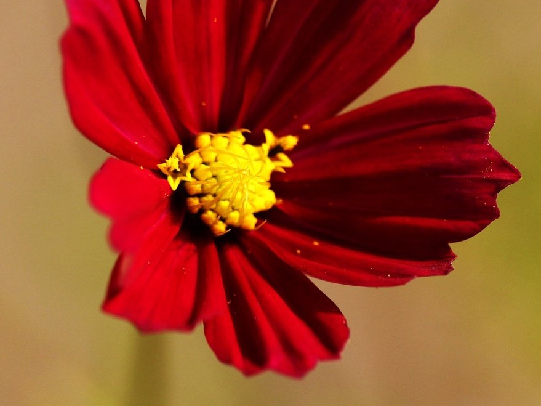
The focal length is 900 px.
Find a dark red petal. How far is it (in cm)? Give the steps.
Pixel: (395, 180)
Edges: (271, 219), (492, 148)
Apparent size = √((492 - 271)² + (219 - 148)²) = 232 px
True size ≈ 2.4 cm
Depth = focal length · true size / apparent size = 900 · 2.4 / 232 = 9.3 cm
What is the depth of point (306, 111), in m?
0.096
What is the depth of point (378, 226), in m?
0.094
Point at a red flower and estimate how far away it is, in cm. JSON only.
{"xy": [288, 98], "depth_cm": 9.6}
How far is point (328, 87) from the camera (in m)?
0.095
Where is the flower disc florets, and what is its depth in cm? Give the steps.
Pixel: (228, 177)
Edges: (173, 189), (290, 161)
Apparent size = √((290 - 173)² + (189 - 161)²) = 120 px
True size ≈ 1.2 cm
Depth = focal length · true size / apparent size = 900 · 1.2 / 120 = 9.0 cm
